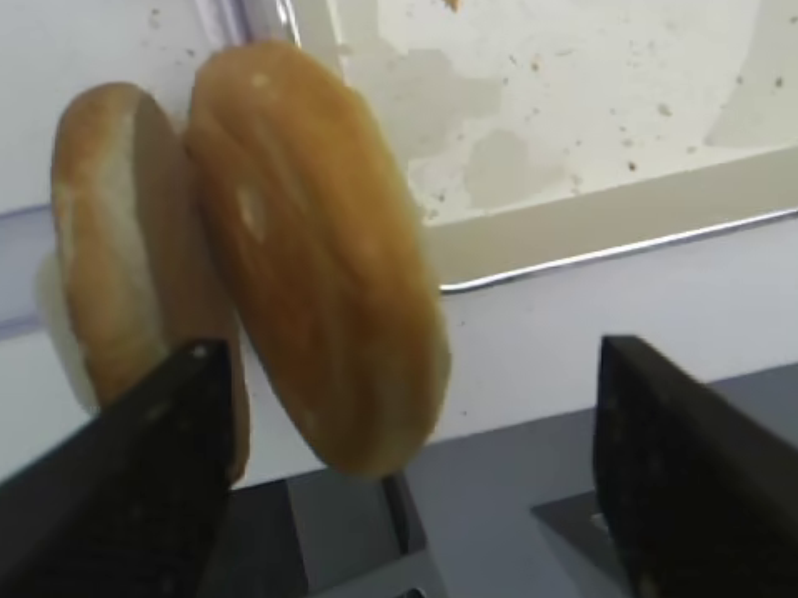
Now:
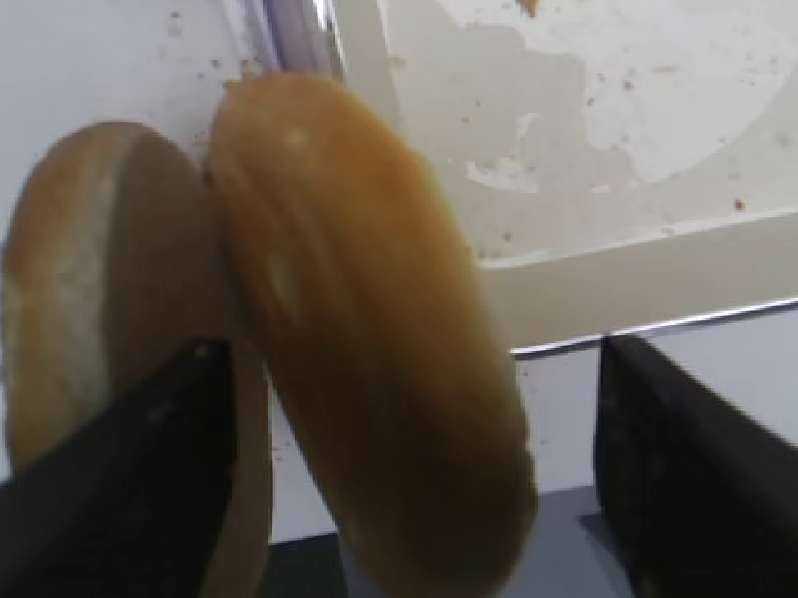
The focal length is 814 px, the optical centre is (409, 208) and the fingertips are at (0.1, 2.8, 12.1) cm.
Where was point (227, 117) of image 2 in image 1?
[204, 77]
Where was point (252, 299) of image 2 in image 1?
[224, 235]
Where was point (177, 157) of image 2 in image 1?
[166, 122]
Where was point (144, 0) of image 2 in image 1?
[129, 0]
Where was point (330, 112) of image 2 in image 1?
[289, 60]
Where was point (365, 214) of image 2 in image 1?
[319, 125]
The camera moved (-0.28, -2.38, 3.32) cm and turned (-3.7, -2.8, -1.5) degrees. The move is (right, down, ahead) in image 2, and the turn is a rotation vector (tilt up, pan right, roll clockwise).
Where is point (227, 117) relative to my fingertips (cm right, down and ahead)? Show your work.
In image 1: (204, 77)
Lens distortion: small
Corrected for the turn = (204, 77) rotated by (3.7, 2.8, 1.5) degrees = (248, 19)
Parallax in y = 19 − 117 = -98 px
Pixels from centre = 19 − 208 = -189 px
Depth = (focal length × move down − pixels from centre × move ahead) ÷ parallax = (814 × (-2.38) − (-189) × 3.32) ÷ (-98) = (-1937.32 − (-627.48)) ÷ (-98) = -1309.84 ÷ (-98) = 13.4 cm
Right of the camera = (x − centre x) × depth ÷ focal length = (227 − 409) × 13.4 ÷ 814 = -3.0 cm
Down from the camera = (y − centre y) × depth ÷ focal length = (117 − 208) × 13.4 ÷ 814 = -1.5 cm
Offset = (right, down, depth) − fingertips = (-3.0, -1.5, 13.4) − (0.1, 2.8, 12.1) = (-3.1, -4.3, 1.3) cm
Between the fingers? no
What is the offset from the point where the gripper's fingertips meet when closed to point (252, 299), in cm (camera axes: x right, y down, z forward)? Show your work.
In image 1: (224, 235)
Lens distortion: small
Corrected for the turn = (224, 235) rotated by (3.7, 2.8, 1.5) degrees = (265, 178)
Parallax in y = 178 − 299 = -121 px
Pixels from centre = 178 − 208 = -30 px
Depth = (focal length × move down − pixels from centre × move ahead) ÷ parallax = (814 × (-2.38) − (-30) × 3.32) ÷ (-121) = (-1937.32 − (-99.6)) ÷ (-121) = -1837.72 ÷ (-121) = 15.2 cm
Right of the camera = (x − centre x) × depth ÷ focal length = (252 − 409) × 15.2 ÷ 814 = -2.9 cm
Down from the camera = (y − centre y) × depth ÷ focal length = (299 − 208) × 15.2 ÷ 814 = 1.7 cm
Offset = (right, down, depth) − fingertips = (-2.9, 1.7, 15.2) − (0.1, 2.8, 12.1) = (-3.0, -1.1, 3.1) cm
Between the fingers? no
